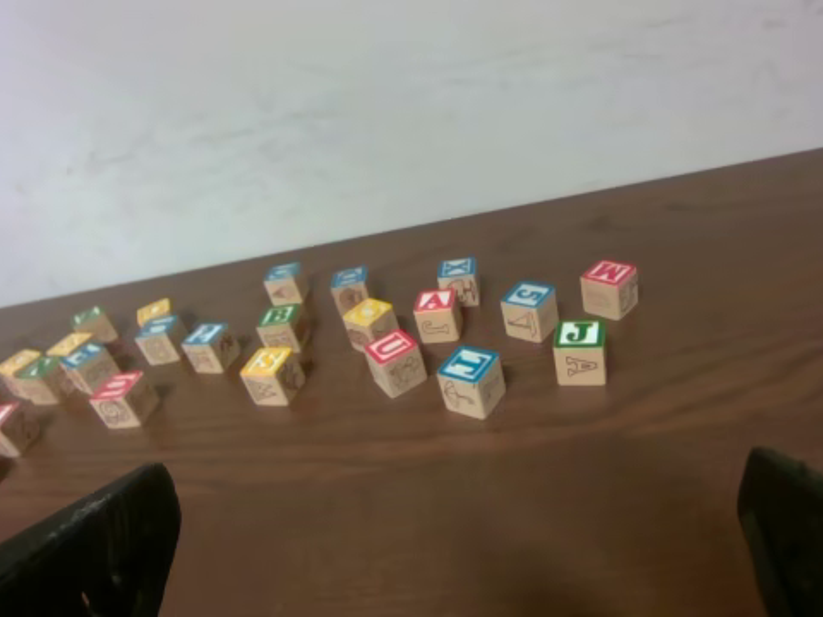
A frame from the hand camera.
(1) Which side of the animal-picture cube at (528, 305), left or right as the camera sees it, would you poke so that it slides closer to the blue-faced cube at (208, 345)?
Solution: right
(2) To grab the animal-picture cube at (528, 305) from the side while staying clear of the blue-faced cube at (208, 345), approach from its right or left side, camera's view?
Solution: right
